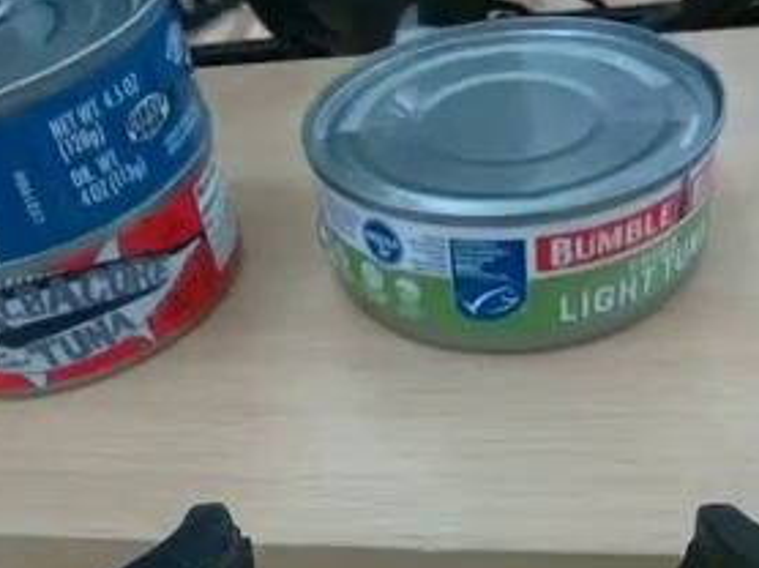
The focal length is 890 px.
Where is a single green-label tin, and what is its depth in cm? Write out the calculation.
Pixel: (517, 173)
Endpoints: (315, 184), (708, 184)
Apparent size = 708 - 315 = 393 px
True size ~ 7.5 cm
Depth = focal length * true size / apparent size = 890 * 7.5 / 393 = 17.0 cm
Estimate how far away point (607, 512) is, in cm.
14.4
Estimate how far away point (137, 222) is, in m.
0.17
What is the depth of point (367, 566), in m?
0.15
